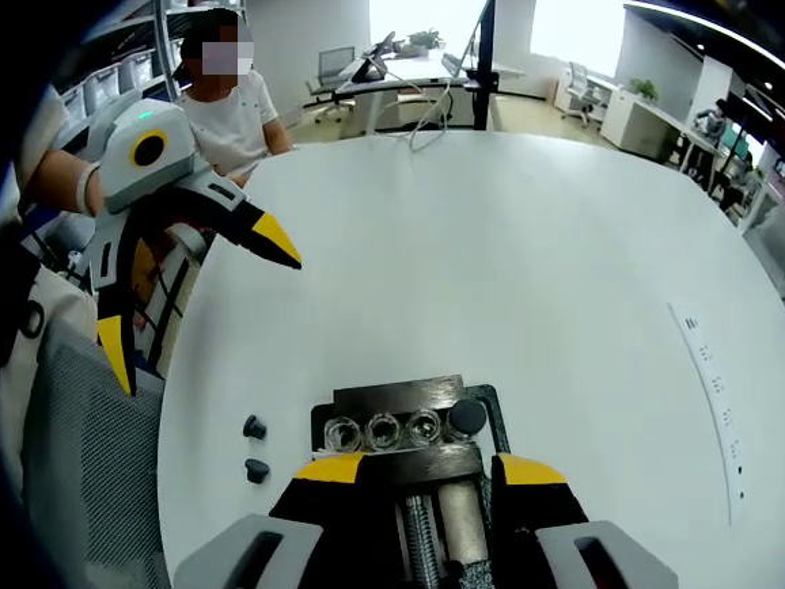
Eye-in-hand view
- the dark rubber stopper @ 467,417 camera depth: 142 mm
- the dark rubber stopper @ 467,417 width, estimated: 19 mm
